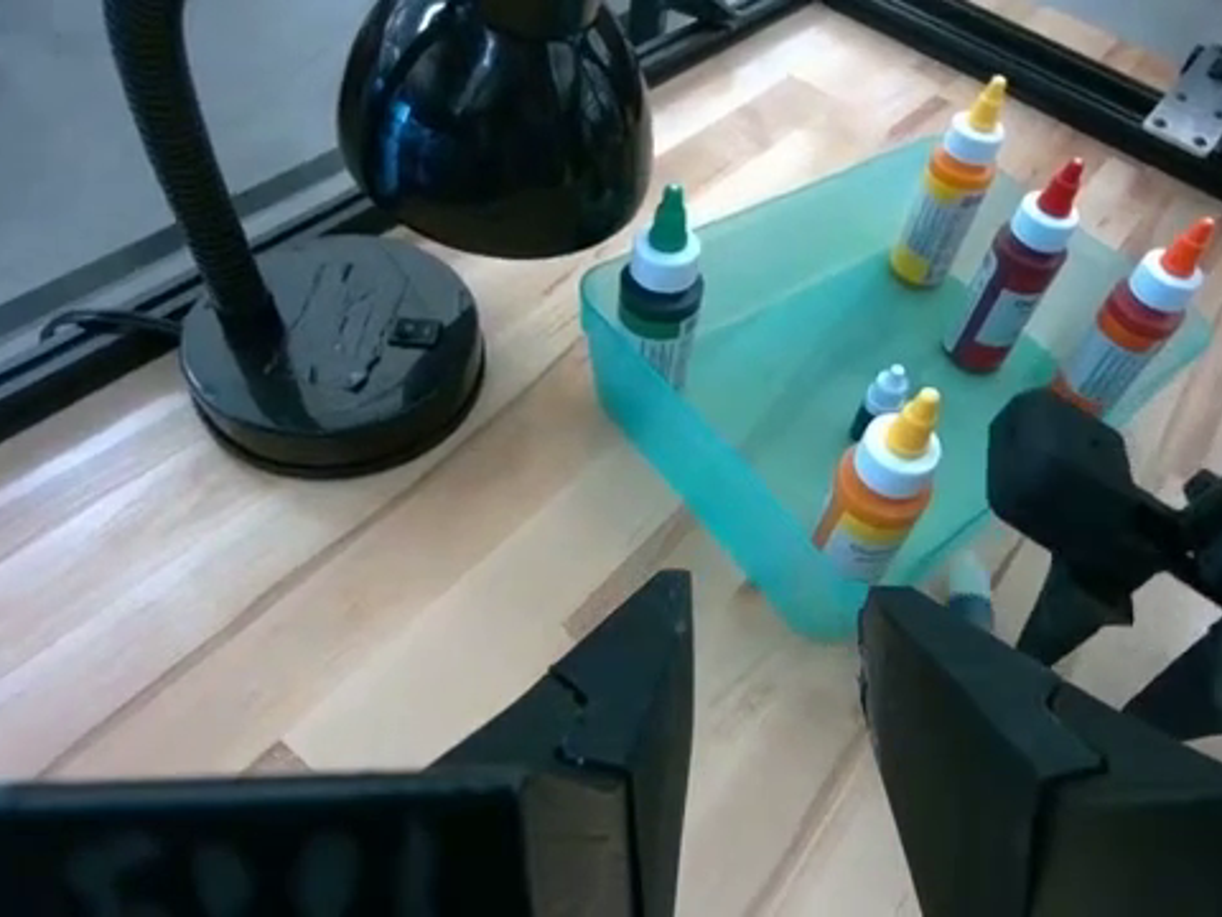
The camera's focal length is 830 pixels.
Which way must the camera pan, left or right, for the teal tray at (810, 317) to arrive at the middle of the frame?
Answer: right
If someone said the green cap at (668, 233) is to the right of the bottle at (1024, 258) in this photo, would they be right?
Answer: no
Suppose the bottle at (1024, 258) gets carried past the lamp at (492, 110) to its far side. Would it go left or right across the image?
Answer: left
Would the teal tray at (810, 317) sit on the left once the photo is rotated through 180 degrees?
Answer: yes
